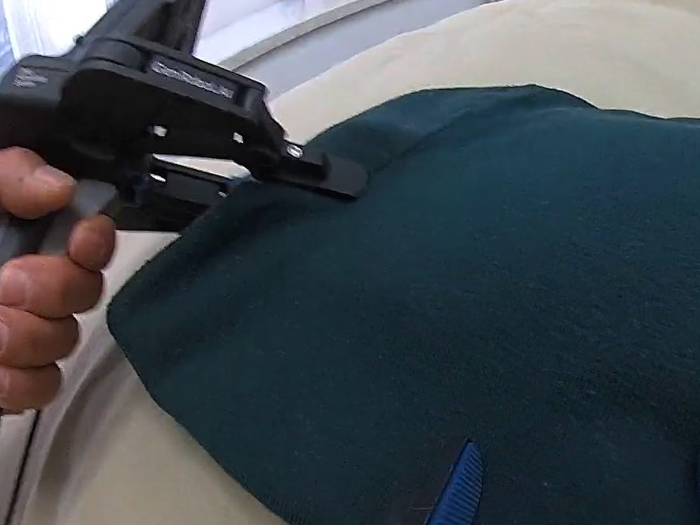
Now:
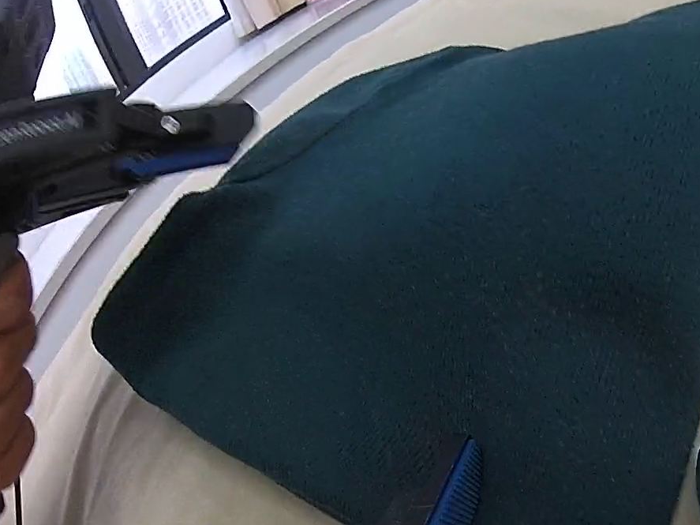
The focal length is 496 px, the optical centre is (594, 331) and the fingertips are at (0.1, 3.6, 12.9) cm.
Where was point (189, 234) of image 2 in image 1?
[239, 230]
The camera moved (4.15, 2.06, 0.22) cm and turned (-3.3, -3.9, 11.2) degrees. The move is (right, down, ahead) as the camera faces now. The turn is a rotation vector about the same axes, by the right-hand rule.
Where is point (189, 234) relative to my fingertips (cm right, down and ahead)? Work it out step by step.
Match in image 1: (239, 230)
Lens distortion: too large to triangulate
Estimated depth ≈ 17.8 cm
Right of the camera ≈ -19.8 cm
Down from the camera ≈ -4.7 cm
From the fingertips = (right, down, depth) - fingertips = (-19.8, -4.7, 17.8) - (0.1, 3.6, 12.9) = (-19.9, -8.3, 4.9) cm
Between the fingers? no
